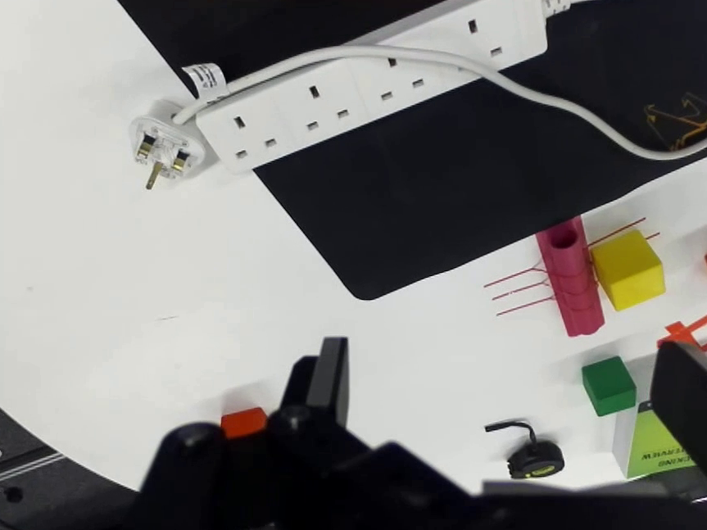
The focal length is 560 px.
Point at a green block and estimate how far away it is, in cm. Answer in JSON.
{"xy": [609, 387], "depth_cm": 69.9}
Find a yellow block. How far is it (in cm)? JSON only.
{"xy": [627, 269], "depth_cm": 52.5}
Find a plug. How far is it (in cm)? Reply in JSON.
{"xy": [168, 149], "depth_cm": 38.1}
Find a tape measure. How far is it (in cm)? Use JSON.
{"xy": [536, 459], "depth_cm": 84.3}
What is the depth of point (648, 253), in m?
0.52
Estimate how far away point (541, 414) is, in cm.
79.3
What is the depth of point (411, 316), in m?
0.59
